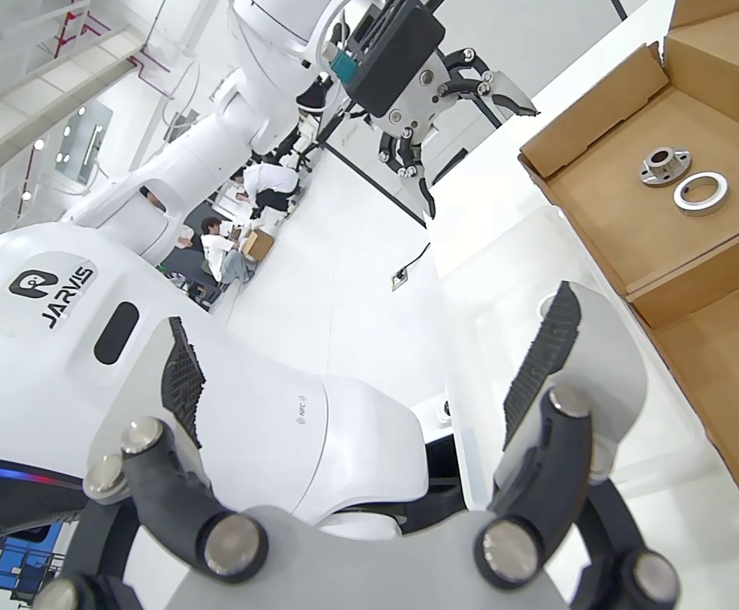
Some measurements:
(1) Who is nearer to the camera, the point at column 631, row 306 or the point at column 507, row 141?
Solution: the point at column 631, row 306
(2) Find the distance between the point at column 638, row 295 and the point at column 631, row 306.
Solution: approx. 1.3 cm
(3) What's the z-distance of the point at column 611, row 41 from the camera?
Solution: approx. 60.0 cm
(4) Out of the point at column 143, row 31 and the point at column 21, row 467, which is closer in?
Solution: the point at column 21, row 467
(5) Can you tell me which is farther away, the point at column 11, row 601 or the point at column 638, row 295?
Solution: the point at column 11, row 601
